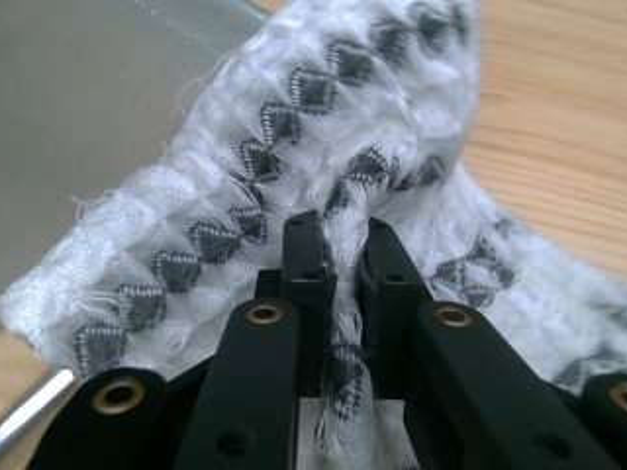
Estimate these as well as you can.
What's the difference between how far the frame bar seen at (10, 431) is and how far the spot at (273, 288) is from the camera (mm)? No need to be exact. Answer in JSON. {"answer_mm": 21}
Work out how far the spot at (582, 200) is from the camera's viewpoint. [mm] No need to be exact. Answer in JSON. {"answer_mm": 138}
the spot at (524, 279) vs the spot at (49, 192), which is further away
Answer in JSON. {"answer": "spot at (49, 192)"}
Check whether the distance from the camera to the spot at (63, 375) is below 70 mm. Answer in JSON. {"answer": false}
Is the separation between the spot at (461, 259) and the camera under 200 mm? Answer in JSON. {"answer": true}
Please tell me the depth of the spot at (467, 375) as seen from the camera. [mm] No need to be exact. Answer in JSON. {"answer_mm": 59}
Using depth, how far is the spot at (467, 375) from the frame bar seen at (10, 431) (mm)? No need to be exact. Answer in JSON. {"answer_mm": 118}
